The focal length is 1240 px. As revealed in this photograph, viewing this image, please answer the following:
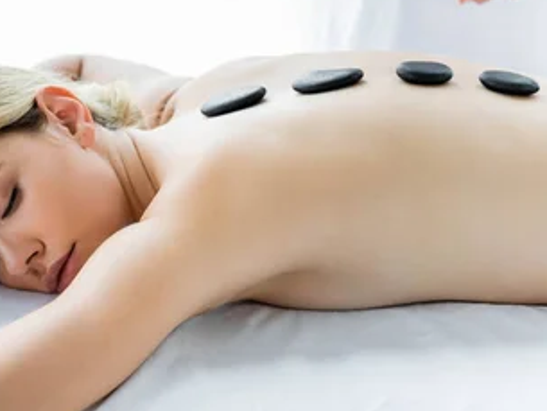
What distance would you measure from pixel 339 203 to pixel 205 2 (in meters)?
1.50

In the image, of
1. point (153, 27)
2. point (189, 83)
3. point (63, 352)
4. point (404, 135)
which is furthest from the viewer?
point (153, 27)

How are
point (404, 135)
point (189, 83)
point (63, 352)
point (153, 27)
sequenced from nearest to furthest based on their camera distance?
1. point (63, 352)
2. point (404, 135)
3. point (189, 83)
4. point (153, 27)

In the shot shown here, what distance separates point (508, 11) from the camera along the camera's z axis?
1.77 m

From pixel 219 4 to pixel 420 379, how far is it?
165 centimetres

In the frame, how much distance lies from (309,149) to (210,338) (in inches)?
8.7

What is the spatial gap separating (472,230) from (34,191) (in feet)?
1.51

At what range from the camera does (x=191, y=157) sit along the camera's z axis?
1311 millimetres

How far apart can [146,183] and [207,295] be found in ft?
0.69

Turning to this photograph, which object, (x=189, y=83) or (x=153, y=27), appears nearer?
(x=189, y=83)

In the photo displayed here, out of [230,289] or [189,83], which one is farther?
[189,83]

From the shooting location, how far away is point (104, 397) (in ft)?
3.85

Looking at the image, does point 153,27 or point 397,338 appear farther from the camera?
point 153,27

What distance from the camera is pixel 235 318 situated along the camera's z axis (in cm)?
132

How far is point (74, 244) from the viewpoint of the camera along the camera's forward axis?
4.30ft

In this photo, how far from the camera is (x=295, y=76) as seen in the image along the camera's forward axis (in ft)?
4.83

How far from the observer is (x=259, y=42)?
2652mm

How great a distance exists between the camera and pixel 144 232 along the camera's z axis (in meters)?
1.21

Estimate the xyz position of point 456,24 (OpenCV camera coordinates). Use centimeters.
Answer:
(26, -26, 178)

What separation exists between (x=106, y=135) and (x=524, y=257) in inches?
19.1

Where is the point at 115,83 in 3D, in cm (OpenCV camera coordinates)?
(-21, -16, 163)

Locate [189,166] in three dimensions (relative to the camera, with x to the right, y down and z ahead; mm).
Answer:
(-88, -41, 1290)

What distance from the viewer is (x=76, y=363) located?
44.2 inches
